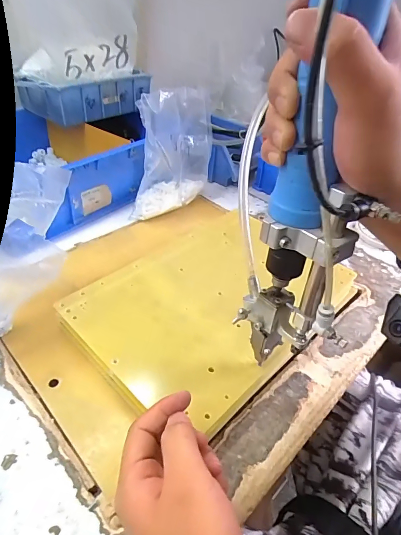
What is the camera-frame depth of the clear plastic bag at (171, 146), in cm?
51.2
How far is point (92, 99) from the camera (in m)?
0.551
